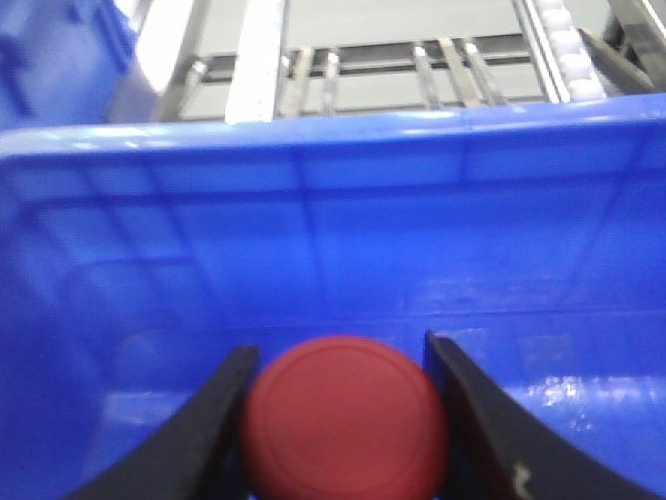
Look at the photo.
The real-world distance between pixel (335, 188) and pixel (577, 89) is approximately 32.7 cm.
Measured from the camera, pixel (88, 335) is 31.3 cm away.
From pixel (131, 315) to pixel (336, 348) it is 26.1 cm.
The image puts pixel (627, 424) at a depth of 30.5 cm.
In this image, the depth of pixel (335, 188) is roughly 24.4 cm.
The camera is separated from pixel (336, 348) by 10.5 cm.
